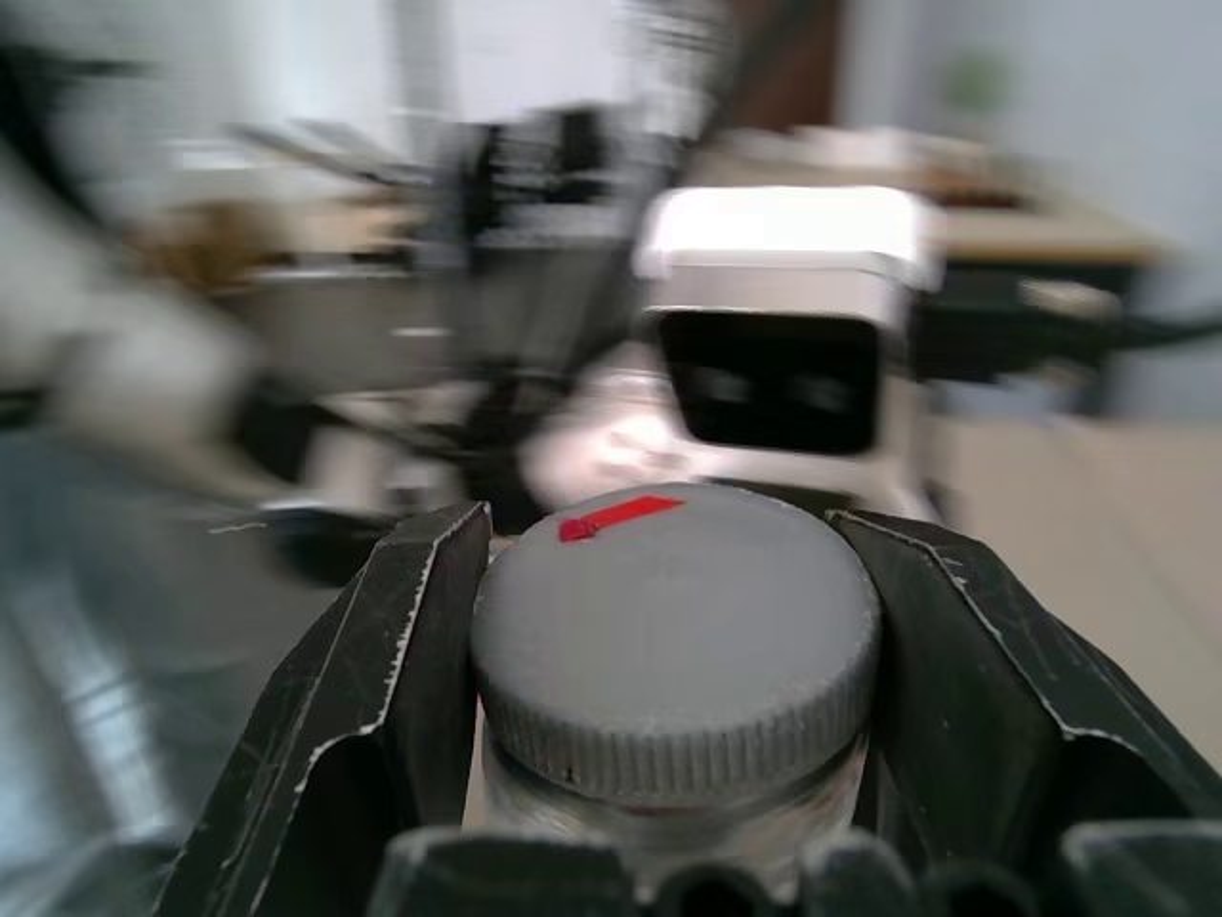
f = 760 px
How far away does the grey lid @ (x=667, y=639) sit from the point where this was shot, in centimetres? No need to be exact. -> About 8 centimetres
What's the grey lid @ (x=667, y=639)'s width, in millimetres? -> About 42 millimetres
